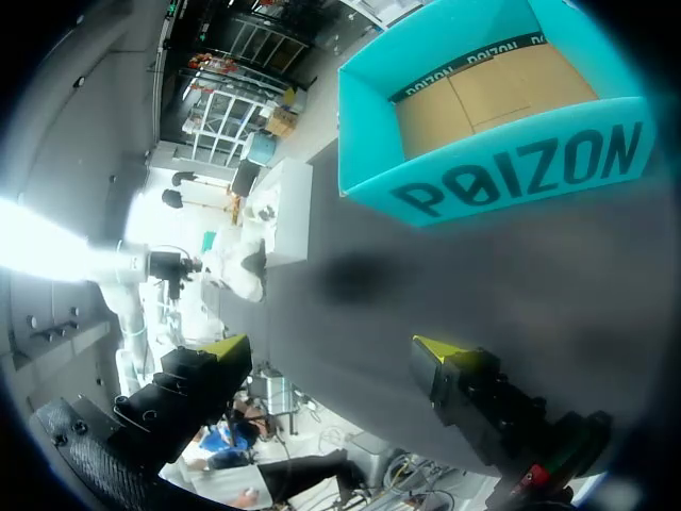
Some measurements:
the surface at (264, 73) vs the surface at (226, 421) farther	The surface at (264, 73)
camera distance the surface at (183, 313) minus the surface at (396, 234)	308 centimetres
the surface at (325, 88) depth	237 centimetres
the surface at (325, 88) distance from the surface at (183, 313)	439 centimetres
